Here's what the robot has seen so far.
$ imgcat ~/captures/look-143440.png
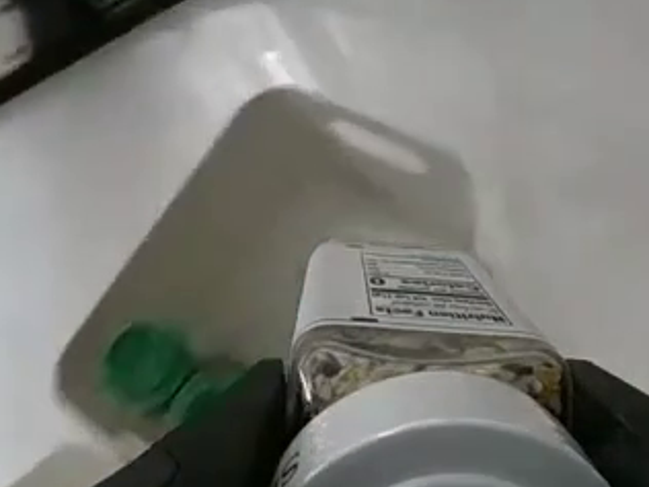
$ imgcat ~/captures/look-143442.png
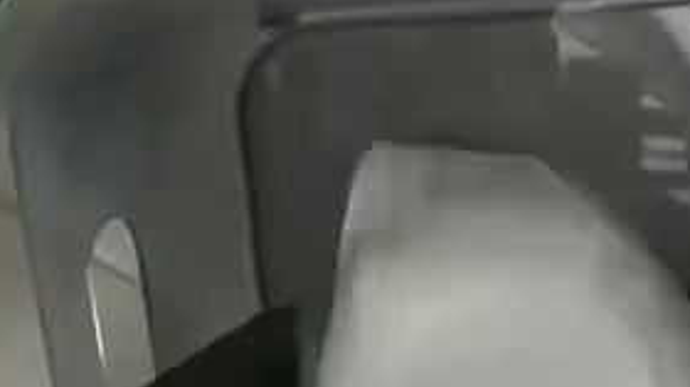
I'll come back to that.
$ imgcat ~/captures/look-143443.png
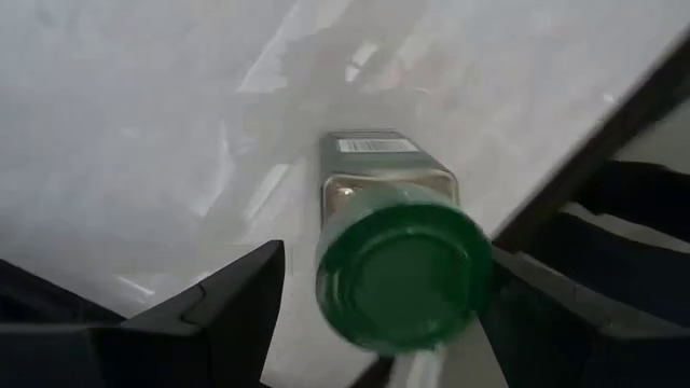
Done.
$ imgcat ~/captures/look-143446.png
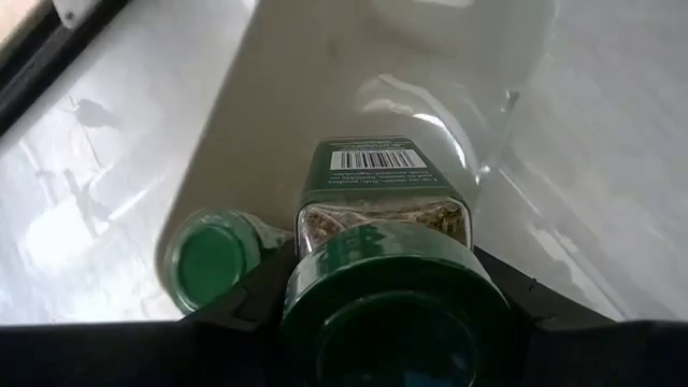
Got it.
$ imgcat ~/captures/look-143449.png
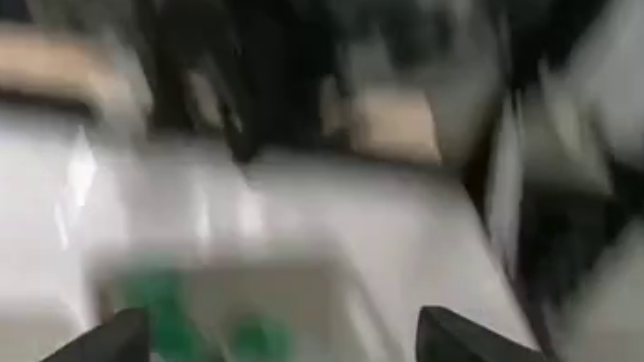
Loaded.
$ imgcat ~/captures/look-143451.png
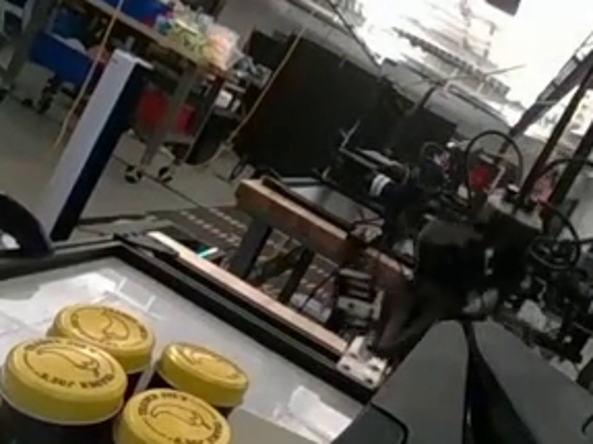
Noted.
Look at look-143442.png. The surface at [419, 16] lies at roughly 18.7 cm from the camera.
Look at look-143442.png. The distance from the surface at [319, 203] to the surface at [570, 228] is 11.0 cm.
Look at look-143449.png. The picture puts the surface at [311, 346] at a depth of 45.1 cm.
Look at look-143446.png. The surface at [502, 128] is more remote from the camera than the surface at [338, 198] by 12.2 cm.
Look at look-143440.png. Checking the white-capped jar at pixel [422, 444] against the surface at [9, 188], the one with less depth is the white-capped jar at pixel [422, 444].
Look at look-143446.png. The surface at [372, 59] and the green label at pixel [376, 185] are 16.9 cm apart.
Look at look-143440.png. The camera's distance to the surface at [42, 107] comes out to 52.8 cm.
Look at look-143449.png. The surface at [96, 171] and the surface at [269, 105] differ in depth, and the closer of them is the surface at [269, 105].
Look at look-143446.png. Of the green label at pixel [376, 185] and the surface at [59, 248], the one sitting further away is the surface at [59, 248].
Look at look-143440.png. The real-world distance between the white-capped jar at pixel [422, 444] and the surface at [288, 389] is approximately 3.1 cm.
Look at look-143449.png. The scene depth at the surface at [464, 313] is 53.4 cm.
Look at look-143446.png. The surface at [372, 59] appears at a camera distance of 23.5 cm.
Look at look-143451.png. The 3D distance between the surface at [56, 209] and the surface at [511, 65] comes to 312.4 cm.
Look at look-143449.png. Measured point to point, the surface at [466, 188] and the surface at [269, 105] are 39.4 cm apart.
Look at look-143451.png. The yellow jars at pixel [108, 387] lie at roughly 29.7 cm from the camera.
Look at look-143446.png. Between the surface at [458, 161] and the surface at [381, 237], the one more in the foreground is the surface at [381, 237].
